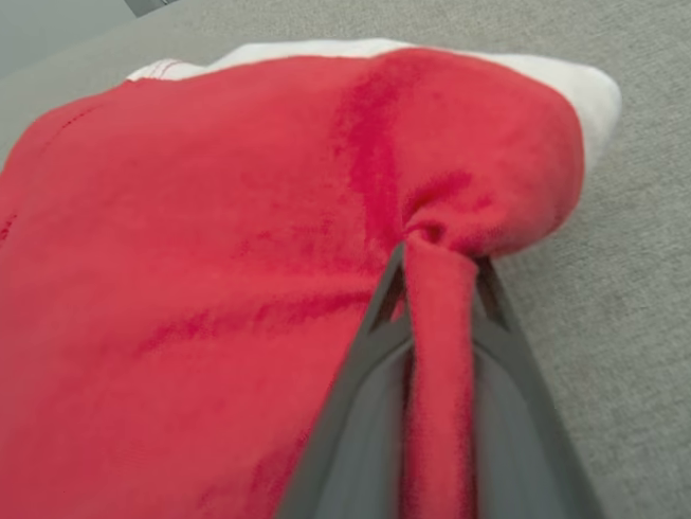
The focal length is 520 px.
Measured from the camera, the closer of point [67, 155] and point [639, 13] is point [67, 155].
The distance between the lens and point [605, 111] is 0.106 m.
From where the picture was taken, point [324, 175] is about 0.112 m away.
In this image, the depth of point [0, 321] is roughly 0.135 m.
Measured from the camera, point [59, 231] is 0.135 m away.
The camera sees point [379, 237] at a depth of 0.106 m.
